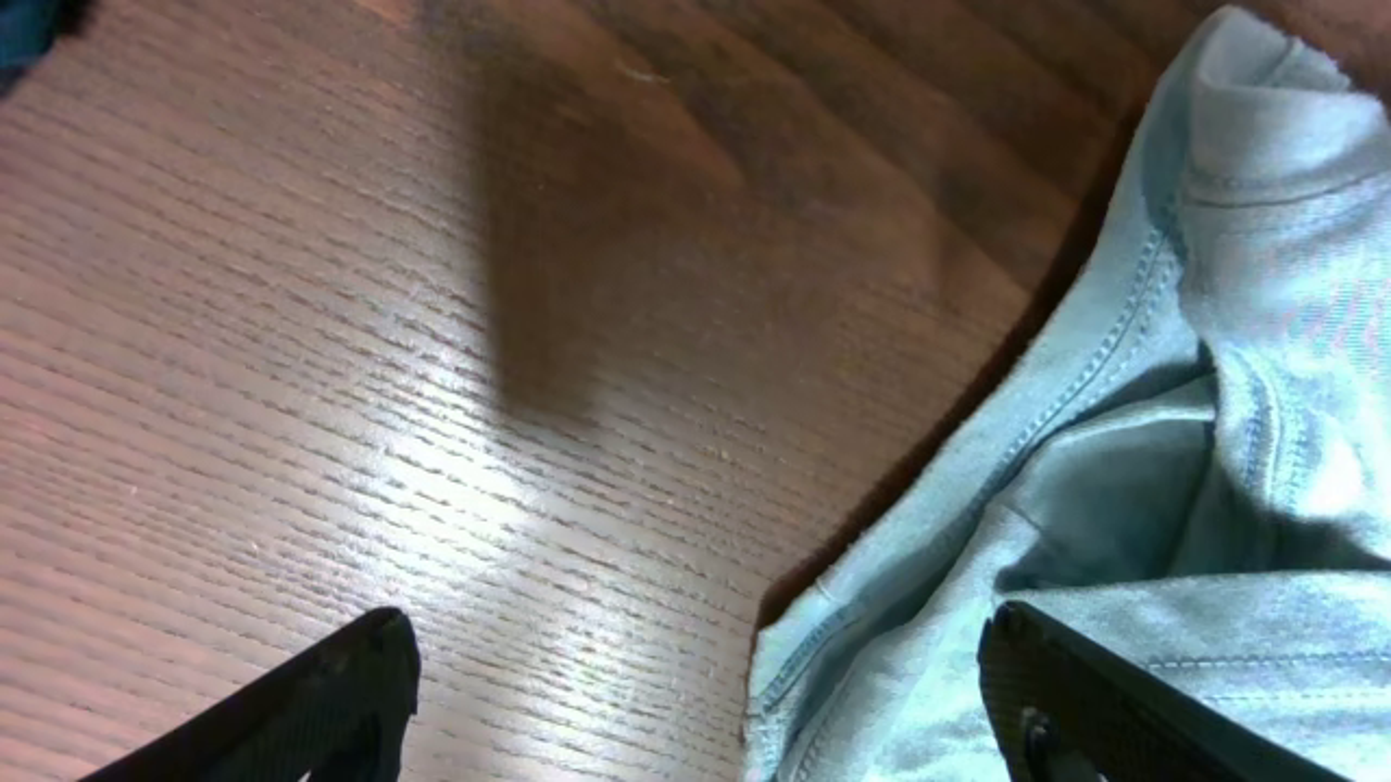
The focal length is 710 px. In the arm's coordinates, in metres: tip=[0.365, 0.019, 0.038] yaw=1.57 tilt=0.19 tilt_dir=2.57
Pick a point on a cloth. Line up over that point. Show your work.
Cloth: pixel (1153, 496)
Going straight down, the gripper lands at: (671, 488)
Gap right in the picture ~ 0.097 m
Gap up in the picture ~ -0.002 m
Picture right, in the arm's axes = (cos(yaw), sin(yaw)) = (cos(1.57), sin(1.57)) = (0.001, 1.000)
Picture up, in the arm's axes = (-sin(yaw), cos(yaw)) = (-1.000, 0.001)
Move = gap right * picture right + gap up * picture up = 0.097 * (0.001, 1.000) + (-0.002) * (-1.000, 0.001) = (0.002, 0.097) m
Goal = tip + move = (0.365, 0.019) + (0.002, 0.097) = (0.367, 0.116) m
Length of the move = sqrt(0.002**2 + 0.097**2) = 0.097 m
Lined up before the move (within 0.02 m)? 0.097 >= 0.02, so no
